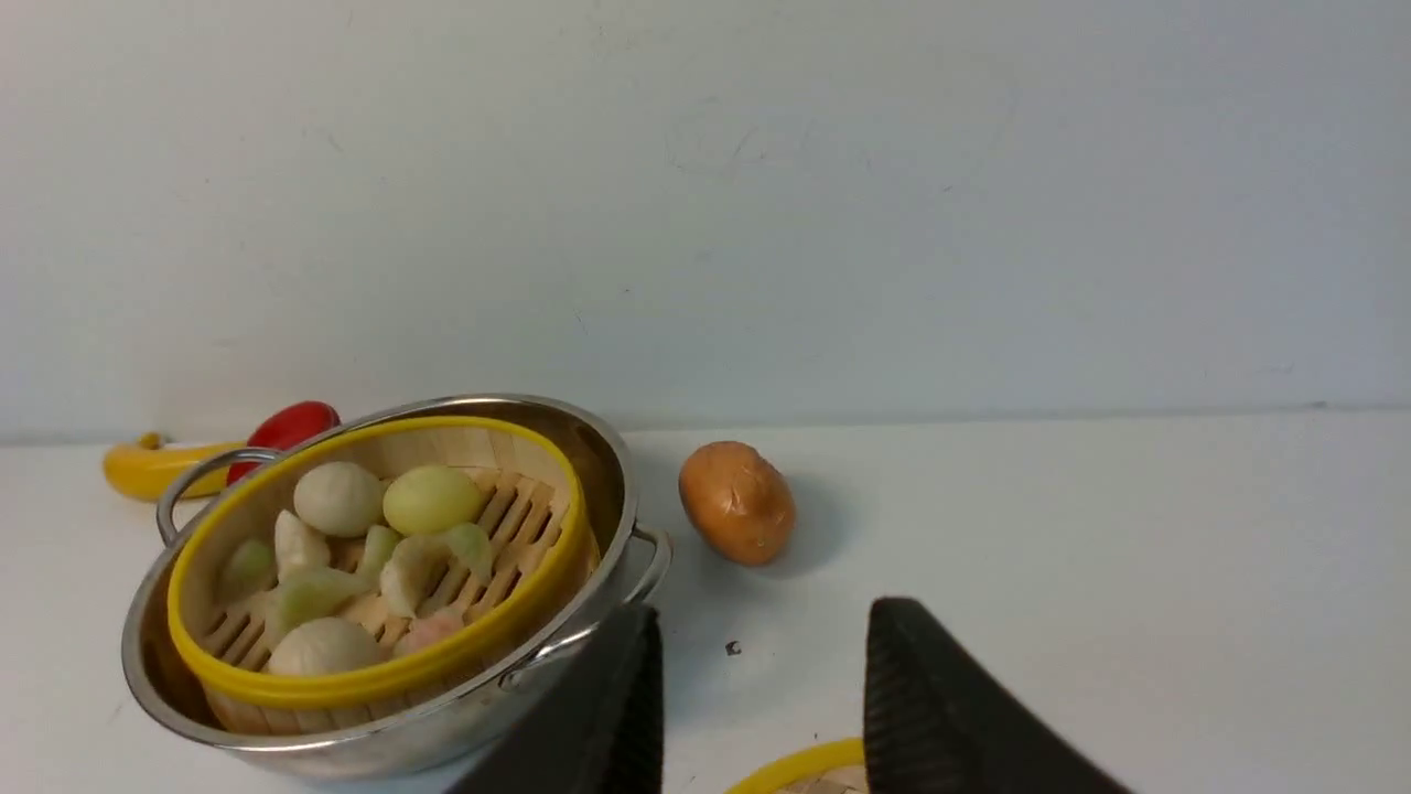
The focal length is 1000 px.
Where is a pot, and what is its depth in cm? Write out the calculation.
Pixel: (413, 740)
Opposite edges: (122, 662), (644, 527)
Size in the image = √((644 - 122)² + (662 - 527)²) = 539 px
Real size ≈ 26.1 cm
Depth = focal length · real size / size in the image = 1000 · 26.1 / 539 = 48.4 cm
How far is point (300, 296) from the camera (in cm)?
72.8
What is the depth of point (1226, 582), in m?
0.52
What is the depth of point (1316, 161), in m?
0.53
